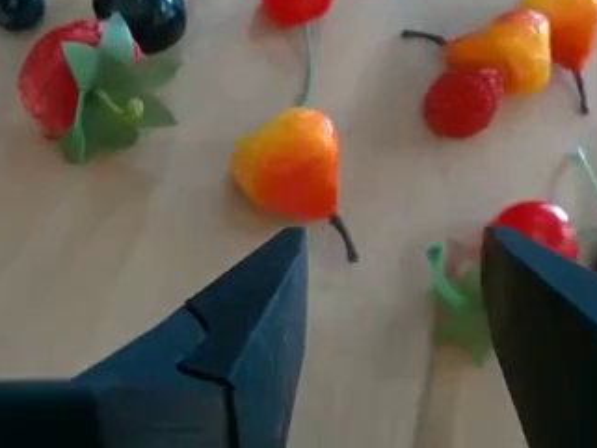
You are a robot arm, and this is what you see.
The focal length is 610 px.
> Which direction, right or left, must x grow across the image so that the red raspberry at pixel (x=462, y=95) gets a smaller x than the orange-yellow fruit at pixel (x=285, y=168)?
left
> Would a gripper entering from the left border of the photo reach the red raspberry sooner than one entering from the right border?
no
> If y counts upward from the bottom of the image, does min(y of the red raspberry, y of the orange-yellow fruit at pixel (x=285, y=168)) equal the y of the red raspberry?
no
